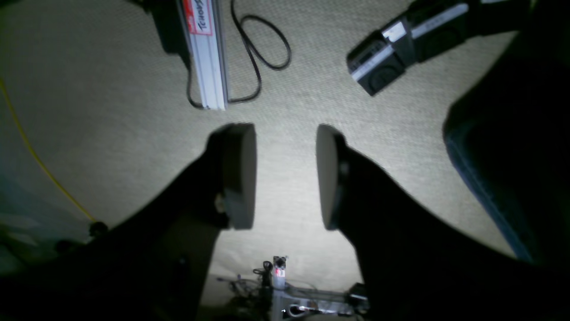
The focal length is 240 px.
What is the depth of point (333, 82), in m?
0.652
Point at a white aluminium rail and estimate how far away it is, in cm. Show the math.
Position in the image: (204, 53)
Edges: (190, 56), (223, 51)
Size in pixels = √((223 − 190)² + (56 − 51)²) = 33 px
Actual size ≈ 8.0 cm
Depth = focal length × actual size / size in pixels = 240 × 8.0 / 33 = 58.2 cm
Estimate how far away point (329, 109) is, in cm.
70.2
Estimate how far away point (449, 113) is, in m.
0.670
